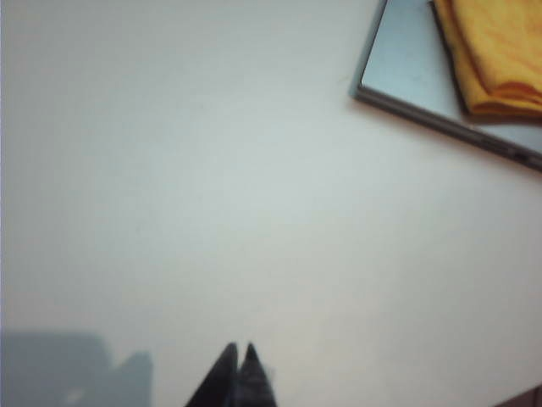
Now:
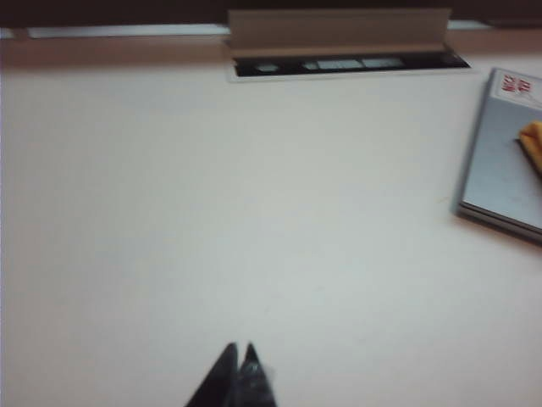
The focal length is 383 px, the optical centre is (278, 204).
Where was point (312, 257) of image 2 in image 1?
[195, 160]
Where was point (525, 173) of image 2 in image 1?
[431, 45]
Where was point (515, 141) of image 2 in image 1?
[428, 3]
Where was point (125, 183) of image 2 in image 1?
out of view
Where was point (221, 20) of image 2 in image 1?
out of view
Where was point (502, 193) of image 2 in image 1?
[404, 72]
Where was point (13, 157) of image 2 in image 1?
out of view
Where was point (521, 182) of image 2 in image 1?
[425, 58]
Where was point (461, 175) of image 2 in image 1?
[366, 47]
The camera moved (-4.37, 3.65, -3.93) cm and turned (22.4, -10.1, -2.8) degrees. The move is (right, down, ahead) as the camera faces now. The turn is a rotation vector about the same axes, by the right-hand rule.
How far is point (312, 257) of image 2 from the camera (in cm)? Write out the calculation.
Match in image 1: (195, 160)
Lens distortion: small
Corrected for the turn = (195, 160) rotated by (-22.4, 10.1, 2.8) degrees = (262, 310)
Parallax in y = 310 - 257 = 53 px
Pixels from centre = 310 - 204 = 106 px
Depth = (focal length * move down - pixels from centre * move ahead) / parallax = (383 * 3.65 - 106 * (-3.93)) / 53 = (1397.95 - (-416.58)) / 53 = 1814.53 / 53 = 34.2 cm
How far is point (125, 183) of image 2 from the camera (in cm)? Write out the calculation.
Match in image 1: out of view, so can't triangulate
Depth by eye: about 39.7 cm
